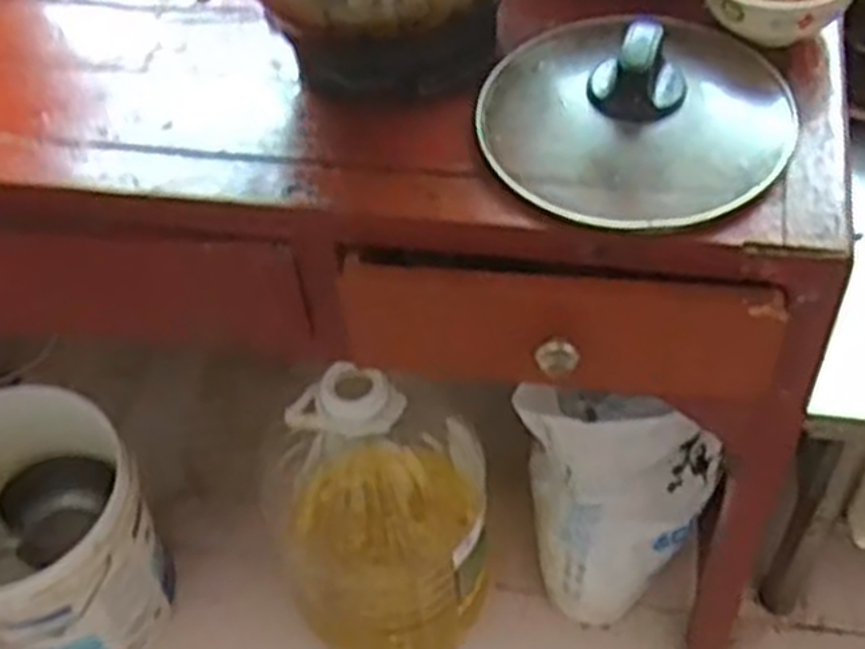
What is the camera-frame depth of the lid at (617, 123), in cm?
80.8
